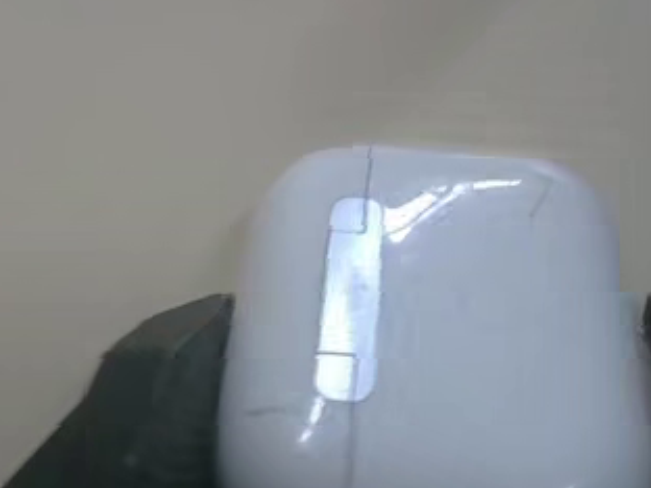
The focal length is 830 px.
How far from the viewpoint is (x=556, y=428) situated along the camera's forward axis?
79 millimetres

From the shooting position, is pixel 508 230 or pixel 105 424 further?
pixel 508 230

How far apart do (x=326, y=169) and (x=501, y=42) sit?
6.5 centimetres

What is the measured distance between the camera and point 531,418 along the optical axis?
7.9 cm

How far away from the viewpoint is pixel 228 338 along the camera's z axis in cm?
9.2

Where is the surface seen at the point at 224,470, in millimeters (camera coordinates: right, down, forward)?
(-10, 22, 81)

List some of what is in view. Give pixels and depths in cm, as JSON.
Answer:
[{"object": "small white case", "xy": [435, 363], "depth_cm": 8.3}]

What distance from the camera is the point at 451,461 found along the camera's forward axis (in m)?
0.076

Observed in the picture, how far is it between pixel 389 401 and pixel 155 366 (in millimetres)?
23

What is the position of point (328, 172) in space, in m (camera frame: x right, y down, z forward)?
(0.000, -0.009, 0.102)

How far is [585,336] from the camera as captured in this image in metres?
0.086

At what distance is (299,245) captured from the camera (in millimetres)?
95

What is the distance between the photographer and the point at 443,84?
14.5 centimetres

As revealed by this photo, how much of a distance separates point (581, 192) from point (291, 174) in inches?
1.42

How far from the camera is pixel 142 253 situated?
123 millimetres

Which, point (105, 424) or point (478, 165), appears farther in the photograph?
point (478, 165)
